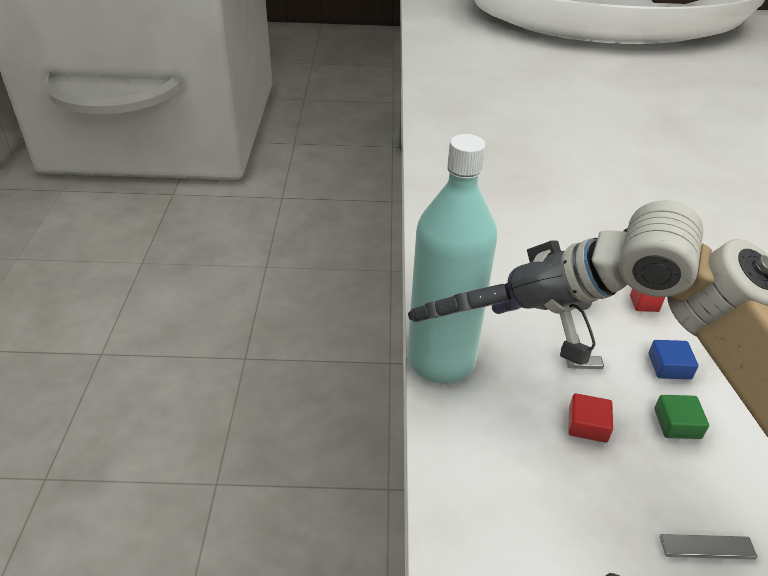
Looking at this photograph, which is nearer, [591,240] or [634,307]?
[591,240]

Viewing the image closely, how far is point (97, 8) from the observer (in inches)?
95.20

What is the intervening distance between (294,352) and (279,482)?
471 millimetres

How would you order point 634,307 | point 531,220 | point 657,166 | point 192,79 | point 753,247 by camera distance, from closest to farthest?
point 753,247 < point 634,307 < point 531,220 < point 657,166 < point 192,79

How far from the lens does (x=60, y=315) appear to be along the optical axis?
7.391ft

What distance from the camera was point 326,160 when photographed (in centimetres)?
304.4

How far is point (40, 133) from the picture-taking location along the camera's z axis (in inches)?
108.15

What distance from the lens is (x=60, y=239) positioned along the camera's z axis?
2.559 m

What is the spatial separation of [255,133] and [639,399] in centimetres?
256.1

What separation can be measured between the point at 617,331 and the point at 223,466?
1.209 metres

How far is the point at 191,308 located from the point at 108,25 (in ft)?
3.556

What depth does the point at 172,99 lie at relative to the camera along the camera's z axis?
264.2 cm

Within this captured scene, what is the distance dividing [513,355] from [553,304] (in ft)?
0.985

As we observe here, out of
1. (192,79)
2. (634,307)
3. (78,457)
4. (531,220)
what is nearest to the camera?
(634,307)

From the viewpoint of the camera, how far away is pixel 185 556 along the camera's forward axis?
1.642 metres

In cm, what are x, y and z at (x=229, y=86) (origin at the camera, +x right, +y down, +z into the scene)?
(-59.3, -77.3, 261.5)

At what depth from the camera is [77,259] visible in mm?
2474

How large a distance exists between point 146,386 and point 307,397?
48.3 cm

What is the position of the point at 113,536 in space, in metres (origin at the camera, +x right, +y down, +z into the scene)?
(-0.664, 0.610, 1.675)

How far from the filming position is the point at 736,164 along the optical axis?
138.2 centimetres

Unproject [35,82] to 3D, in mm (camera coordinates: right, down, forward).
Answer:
(-1331, -785, 2604)

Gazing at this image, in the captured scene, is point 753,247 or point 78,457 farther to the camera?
point 78,457

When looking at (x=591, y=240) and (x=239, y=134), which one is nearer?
(x=591, y=240)
